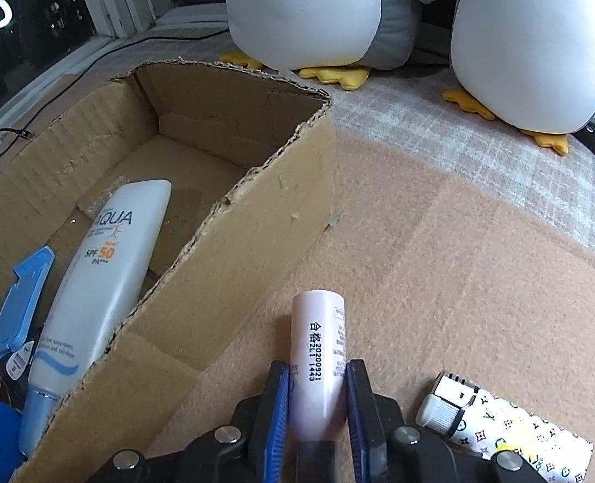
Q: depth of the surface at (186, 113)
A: About 7.7 in.
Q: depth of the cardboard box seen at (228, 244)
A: About 3.7 in.
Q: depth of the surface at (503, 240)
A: About 5.9 in.
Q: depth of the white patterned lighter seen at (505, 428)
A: About 3.6 in.
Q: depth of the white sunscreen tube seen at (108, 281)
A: About 4.7 in.
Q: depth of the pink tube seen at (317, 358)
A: About 4.2 in.
